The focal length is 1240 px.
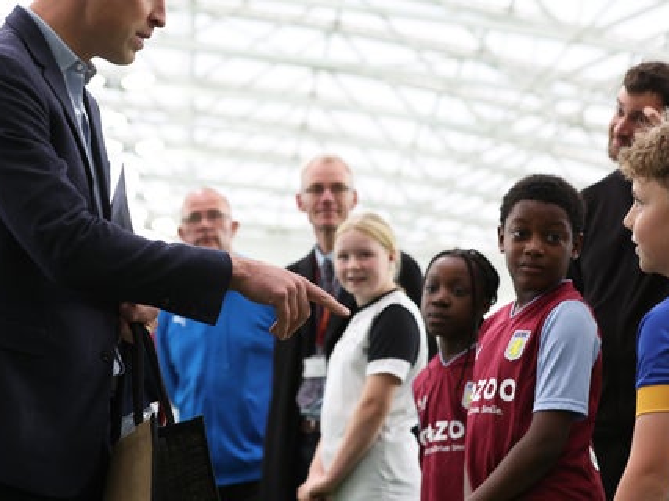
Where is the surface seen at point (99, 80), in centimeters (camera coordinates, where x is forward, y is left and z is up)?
(1518, 288, 208)

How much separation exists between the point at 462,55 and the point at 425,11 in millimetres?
1784

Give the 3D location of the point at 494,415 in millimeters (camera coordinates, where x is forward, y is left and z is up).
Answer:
(2934, -379, -392)

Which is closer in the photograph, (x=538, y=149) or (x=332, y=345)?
(x=332, y=345)

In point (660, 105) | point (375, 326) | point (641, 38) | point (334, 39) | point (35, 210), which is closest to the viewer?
point (35, 210)

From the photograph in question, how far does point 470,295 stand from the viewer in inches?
148

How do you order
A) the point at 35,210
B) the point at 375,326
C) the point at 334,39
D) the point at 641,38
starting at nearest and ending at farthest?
the point at 35,210
the point at 375,326
the point at 641,38
the point at 334,39

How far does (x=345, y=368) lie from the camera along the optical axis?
13.7 feet

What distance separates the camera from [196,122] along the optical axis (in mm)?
22277

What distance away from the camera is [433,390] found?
3.55 metres

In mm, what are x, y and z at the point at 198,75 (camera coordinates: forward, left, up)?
(20496, 2257, 2892)

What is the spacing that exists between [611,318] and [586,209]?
1.16 feet

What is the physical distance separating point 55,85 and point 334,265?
2.56m

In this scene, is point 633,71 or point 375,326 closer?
point 633,71

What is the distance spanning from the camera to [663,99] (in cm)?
343

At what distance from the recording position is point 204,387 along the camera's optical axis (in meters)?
4.75

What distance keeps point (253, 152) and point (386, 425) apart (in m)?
20.4

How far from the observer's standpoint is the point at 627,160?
2.38 m

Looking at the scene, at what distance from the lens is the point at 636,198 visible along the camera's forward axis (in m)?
2.35

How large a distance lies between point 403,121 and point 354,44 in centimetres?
367

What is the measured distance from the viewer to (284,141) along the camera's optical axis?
24.5 meters

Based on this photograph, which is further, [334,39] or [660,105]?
[334,39]

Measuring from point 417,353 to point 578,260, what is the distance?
919mm
